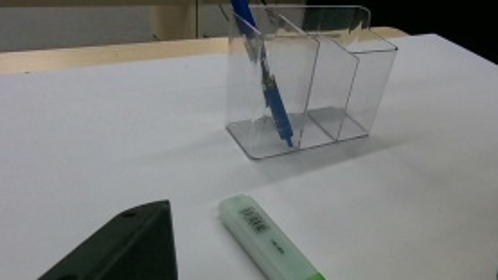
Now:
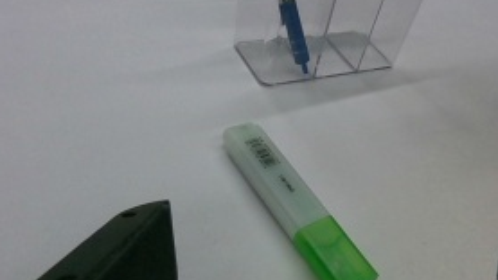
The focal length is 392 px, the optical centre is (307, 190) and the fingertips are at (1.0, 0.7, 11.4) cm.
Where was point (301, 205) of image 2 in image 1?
[291, 265]
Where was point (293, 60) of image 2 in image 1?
[279, 135]
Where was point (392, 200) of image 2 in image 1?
[377, 255]
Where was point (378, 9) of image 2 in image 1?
[350, 87]
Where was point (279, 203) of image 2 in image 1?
[272, 265]
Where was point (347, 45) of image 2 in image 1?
[326, 119]
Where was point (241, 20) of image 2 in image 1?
[230, 104]
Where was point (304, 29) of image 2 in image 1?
[286, 108]
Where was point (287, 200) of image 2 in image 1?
[279, 262]
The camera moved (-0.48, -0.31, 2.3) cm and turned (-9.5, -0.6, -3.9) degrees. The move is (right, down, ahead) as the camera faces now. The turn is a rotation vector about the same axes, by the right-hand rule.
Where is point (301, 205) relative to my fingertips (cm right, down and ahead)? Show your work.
Match in image 1: (291, 265)
Lens distortion: small
With the camera's turn undone = (291, 265) rotated by (9.5, 0.6, 3.9) degrees = (293, 198)
Parallax in x = 293 - 301 = -8 px, too small to triangulate
Depth by eye ≈ 20.3 cm
Right of the camera = (x - centre x) * depth / focal length = (301 - 307) * 20.3 / 392 = -0.3 cm
Down from the camera = (y - centre y) * depth / focal length = (205 - 190) * 20.3 / 392 = 0.8 cm
Offset = (right, down, depth) - fingertips = (-0.3, 0.8, 20.3) - (1.0, 0.7, 11.4) = (-1.3, 0.1, 8.9) cm
Between the fingers? no
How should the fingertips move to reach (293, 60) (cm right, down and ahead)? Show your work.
Match in image 1: (279, 135)
Lens distortion: small
With the camera's turn undone = (279, 135) rotated by (9.5, 0.6, 3.9) degrees = (288, 65)
Parallax in x = 288 - 293 = -5 px, too small to triangulate
Depth by eye ≈ 27.7 cm
Right of the camera = (x - centre x) * depth / focal length = (293 - 307) * 27.7 / 392 = -1.0 cm
Down from the camera = (y - centre y) * depth / focal length = (60 - 190) * 27.7 / 392 = -9.2 cm
Offset = (right, down, depth) - fingertips = (-1.0, -9.2, 27.7) - (1.0, 0.7, 11.4) = (-2.0, -9.9, 16.3) cm
Between the fingers? no
